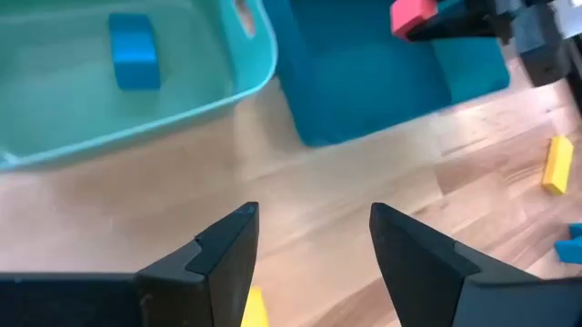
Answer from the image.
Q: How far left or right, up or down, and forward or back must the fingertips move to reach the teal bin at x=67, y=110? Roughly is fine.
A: Left 18 centimeters / up 2 centimeters / forward 12 centimeters
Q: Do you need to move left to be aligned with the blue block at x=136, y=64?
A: Yep
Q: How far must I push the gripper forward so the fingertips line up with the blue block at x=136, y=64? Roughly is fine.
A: 13 centimeters
